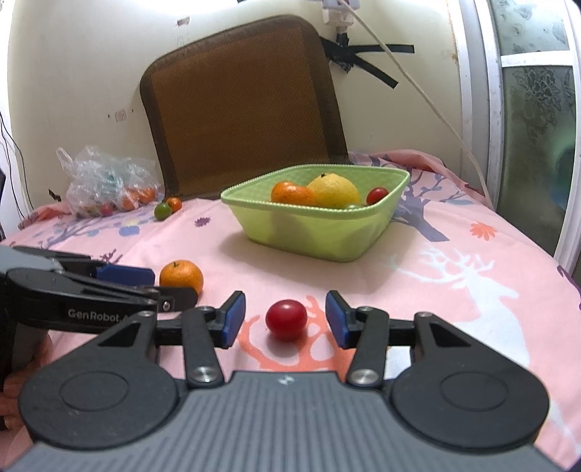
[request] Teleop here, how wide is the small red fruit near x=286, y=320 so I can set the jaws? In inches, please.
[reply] ~1.0in
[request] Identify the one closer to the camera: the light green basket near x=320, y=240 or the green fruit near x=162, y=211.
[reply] the light green basket
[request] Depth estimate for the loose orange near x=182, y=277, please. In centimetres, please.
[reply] ~19.5cm
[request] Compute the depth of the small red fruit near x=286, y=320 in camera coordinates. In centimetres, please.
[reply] ~15.3cm
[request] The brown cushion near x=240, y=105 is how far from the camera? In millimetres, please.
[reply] ~472mm
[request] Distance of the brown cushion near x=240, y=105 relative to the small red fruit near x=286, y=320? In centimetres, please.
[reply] ~44.1cm
